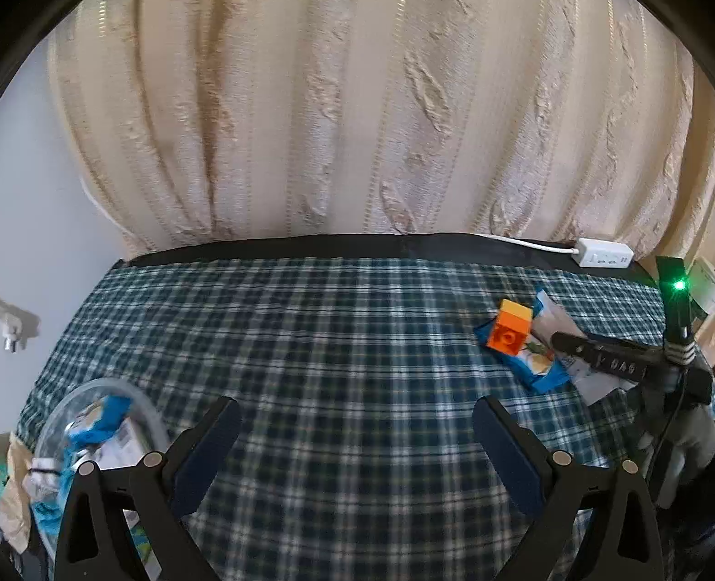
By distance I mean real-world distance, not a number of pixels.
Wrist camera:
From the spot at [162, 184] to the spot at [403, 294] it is 375 mm.
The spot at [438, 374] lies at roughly 240 mm from the camera.
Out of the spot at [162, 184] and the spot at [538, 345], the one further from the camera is the spot at [162, 184].
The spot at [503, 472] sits 70 mm from the camera.
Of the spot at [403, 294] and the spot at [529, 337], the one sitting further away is the spot at [403, 294].
